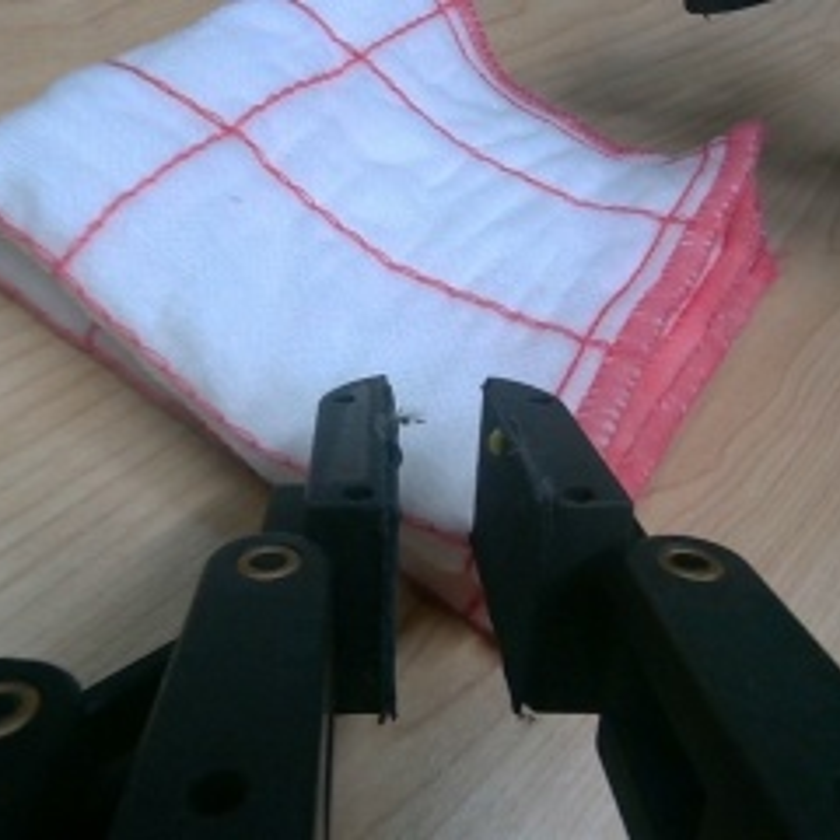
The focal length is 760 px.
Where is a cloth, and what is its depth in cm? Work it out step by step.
Position in the image: (285, 204)
Edge pixels: (140, 46), (679, 419)
Size in pixels = sqrt((679 - 140)^2 + (419 - 46)^2) = 655 px
Physical size ≈ 13.3 cm
Depth = focal length * physical size / size in pixels = 760 * 13.3 / 655 = 15.4 cm
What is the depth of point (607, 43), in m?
0.256
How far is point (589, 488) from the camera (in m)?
0.075
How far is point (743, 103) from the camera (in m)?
0.252
